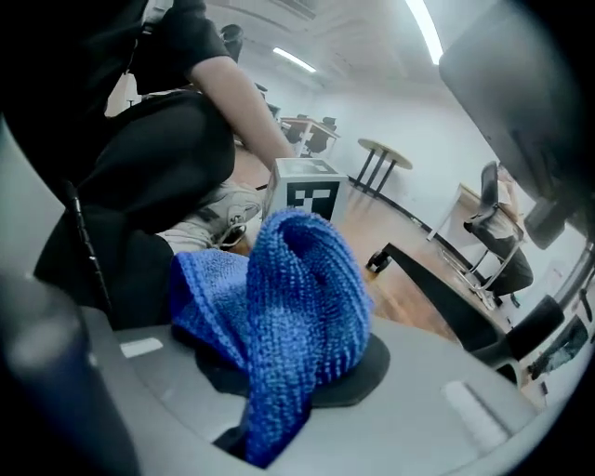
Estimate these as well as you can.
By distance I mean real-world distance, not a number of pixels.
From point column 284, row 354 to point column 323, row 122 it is 3.96 m.
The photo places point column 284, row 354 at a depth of 0.05 m.
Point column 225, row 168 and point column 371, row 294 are 0.40 m apart.
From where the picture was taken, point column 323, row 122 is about 2.83 m away.
